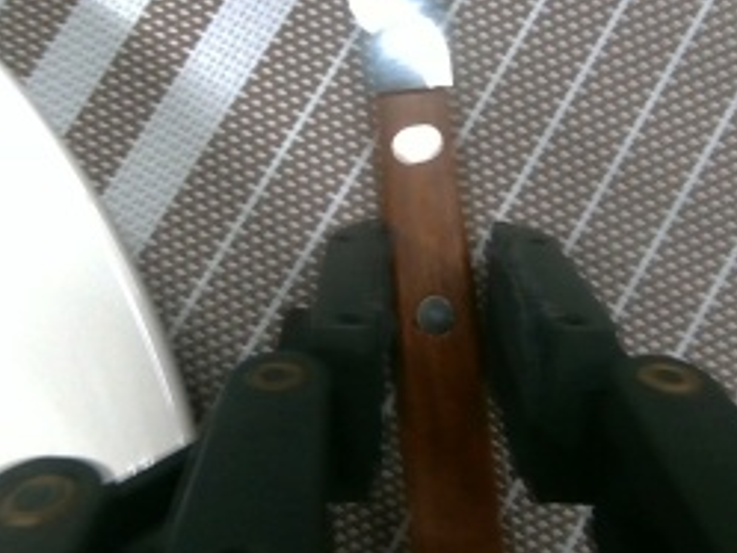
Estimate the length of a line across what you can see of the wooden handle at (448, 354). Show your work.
Actual size ≈ 1.1 cm
Endpoints: (400, 360), (477, 352)
Size in pixels = √((477 − 400)² + (360 − 352)²) = 77 px
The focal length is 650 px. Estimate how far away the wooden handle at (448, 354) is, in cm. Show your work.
Depth = focal length × actual size ÷ size in pixels = 650 × 1.1 ÷ 77 = 9.3 cm
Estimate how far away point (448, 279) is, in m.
0.09
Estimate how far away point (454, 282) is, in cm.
9.1
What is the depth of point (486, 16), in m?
0.11
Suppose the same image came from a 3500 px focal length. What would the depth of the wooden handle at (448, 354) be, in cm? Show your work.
Depth = focal length × actual size ÷ size in pixels = 3500 × 1.1 ÷ 77 = 50.0 cm
